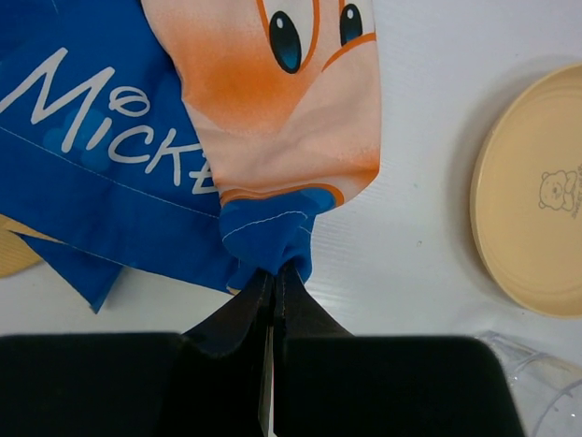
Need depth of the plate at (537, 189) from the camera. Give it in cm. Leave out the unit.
29.9
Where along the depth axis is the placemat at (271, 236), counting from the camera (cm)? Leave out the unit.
15.2
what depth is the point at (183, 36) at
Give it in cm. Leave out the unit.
20.8
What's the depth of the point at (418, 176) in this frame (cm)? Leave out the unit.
27.7
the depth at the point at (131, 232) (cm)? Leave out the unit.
22.3
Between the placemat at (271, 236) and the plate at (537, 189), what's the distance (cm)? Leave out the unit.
25.8
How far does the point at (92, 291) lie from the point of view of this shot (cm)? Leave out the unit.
22.0
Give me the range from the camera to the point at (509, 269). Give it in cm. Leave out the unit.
30.1
